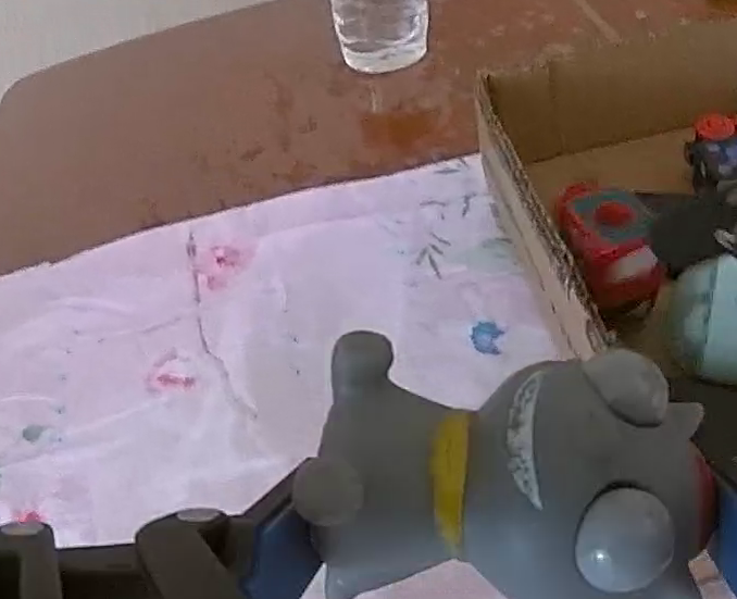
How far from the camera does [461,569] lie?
27.3cm

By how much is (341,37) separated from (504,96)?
0.187 m

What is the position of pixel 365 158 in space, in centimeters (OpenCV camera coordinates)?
(-0.3, -8.2, 46.8)

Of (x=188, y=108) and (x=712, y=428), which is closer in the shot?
(x=712, y=428)

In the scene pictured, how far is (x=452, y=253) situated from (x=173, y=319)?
14.2cm

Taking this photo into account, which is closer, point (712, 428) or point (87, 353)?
point (712, 428)

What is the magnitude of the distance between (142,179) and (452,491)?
41.7cm

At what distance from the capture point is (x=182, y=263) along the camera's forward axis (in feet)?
1.378

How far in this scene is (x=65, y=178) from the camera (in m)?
0.519

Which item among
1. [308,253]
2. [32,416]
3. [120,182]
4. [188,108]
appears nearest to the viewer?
[32,416]

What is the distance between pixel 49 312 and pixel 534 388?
0.349m

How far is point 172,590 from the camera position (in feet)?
0.283

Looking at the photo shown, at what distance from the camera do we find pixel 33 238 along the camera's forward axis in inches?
18.87

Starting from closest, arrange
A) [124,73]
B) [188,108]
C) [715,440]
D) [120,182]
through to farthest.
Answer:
[715,440], [120,182], [188,108], [124,73]

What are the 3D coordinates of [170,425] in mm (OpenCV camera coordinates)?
(-88, 55, 347)

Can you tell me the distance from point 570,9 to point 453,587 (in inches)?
17.61

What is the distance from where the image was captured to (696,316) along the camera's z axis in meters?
0.286

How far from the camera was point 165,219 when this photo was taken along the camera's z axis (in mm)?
464

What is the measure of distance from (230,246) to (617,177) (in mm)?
203

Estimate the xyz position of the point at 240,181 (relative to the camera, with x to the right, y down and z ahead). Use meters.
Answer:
(-0.077, -0.069, 0.475)

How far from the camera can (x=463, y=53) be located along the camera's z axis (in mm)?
538

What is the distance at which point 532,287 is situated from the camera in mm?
358

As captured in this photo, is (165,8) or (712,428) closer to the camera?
(712,428)
